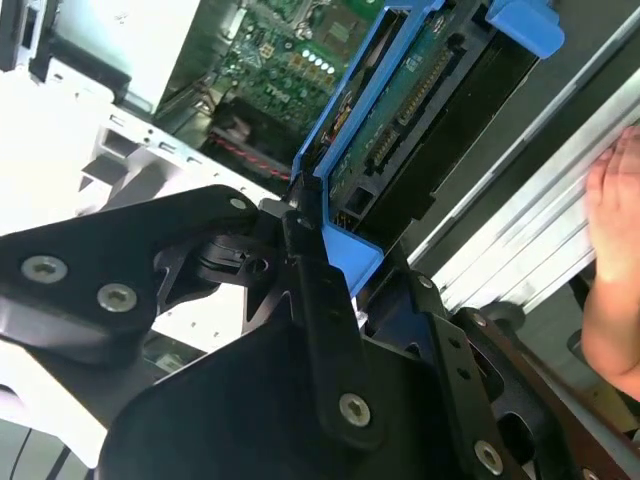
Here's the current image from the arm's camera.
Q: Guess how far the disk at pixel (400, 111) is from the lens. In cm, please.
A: 11.8 centimetres
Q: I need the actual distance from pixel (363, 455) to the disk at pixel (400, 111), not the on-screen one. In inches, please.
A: 3.7 inches
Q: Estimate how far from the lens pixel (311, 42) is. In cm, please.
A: 38.9 centimetres
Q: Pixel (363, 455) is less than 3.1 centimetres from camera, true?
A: no
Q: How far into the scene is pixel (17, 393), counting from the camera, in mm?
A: 66 millimetres
